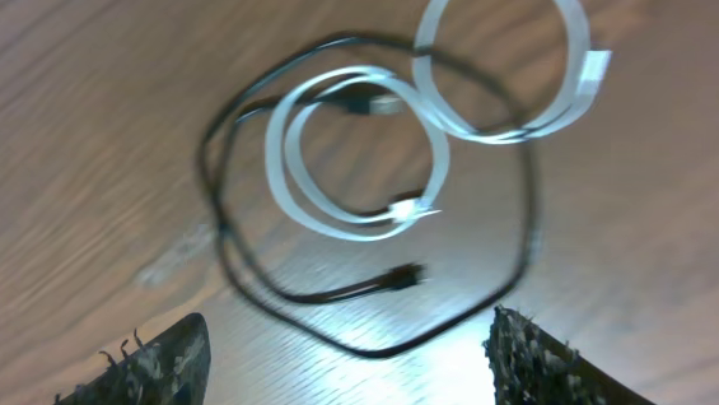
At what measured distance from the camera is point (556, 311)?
28.9 cm

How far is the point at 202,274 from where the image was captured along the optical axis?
291 mm

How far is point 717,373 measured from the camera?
296 millimetres

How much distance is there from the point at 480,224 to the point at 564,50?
0.12 metres

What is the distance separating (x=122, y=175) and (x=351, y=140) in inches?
6.28

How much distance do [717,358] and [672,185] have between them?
0.431ft

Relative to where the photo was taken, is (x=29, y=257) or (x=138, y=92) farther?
(x=29, y=257)

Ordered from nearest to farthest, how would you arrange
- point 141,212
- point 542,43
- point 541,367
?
point 541,367 → point 542,43 → point 141,212

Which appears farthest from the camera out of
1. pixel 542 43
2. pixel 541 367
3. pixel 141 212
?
pixel 141 212

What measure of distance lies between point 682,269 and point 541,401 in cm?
27.2

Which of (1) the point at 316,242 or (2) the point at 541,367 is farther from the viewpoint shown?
(1) the point at 316,242

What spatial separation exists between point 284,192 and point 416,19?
136mm

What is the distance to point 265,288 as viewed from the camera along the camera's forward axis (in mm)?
292

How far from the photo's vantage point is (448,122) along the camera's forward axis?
263 mm

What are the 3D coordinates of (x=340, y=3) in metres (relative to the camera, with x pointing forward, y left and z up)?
(0.249, 0.012, 0.120)

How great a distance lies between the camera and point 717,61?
0.25 metres

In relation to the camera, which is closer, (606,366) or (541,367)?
(541,367)

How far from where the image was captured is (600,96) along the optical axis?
257mm

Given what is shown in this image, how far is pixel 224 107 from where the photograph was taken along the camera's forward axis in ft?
0.87

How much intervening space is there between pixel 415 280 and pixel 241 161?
14.4 cm

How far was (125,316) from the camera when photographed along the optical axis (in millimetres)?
300

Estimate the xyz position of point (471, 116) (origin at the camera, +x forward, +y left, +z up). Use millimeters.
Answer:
(261, -70, 54)

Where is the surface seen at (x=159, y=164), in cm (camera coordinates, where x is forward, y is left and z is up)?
(27.4, 13.6, 2.6)
